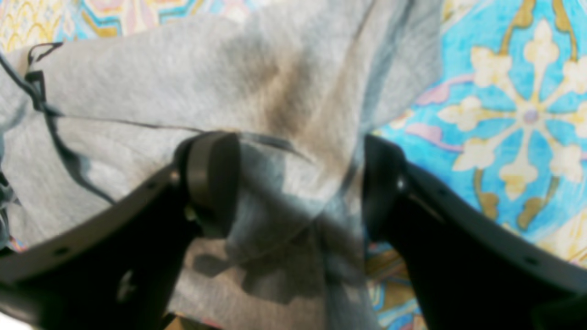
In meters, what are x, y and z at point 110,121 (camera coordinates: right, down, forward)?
(-0.091, -0.022, 0.123)

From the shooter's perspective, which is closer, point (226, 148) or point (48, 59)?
point (226, 148)

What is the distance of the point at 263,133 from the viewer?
10.4 cm

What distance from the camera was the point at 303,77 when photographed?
0.093 meters

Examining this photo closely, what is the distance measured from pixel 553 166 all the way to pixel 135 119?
0.171 meters

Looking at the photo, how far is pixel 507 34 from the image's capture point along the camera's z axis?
0.081m

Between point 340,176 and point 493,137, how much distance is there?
57mm

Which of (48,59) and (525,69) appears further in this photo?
(48,59)

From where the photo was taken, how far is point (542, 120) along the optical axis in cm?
8.5

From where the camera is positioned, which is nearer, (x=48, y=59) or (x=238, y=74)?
(x=238, y=74)

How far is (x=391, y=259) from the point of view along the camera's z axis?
0.106m

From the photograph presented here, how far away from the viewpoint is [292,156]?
0.333 ft

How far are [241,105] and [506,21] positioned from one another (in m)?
0.096

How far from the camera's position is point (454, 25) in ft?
0.280

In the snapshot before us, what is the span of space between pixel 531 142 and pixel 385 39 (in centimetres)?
6.3

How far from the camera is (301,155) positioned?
0.334 feet

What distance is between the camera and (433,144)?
98 mm

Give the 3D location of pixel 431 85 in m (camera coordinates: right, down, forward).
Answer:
(0.050, -0.029, 0.092)

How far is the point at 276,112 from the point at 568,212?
11.4 cm

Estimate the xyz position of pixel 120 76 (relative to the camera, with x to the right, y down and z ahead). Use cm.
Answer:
(-7.5, -3.9, 10.8)

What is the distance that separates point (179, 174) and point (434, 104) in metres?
0.094
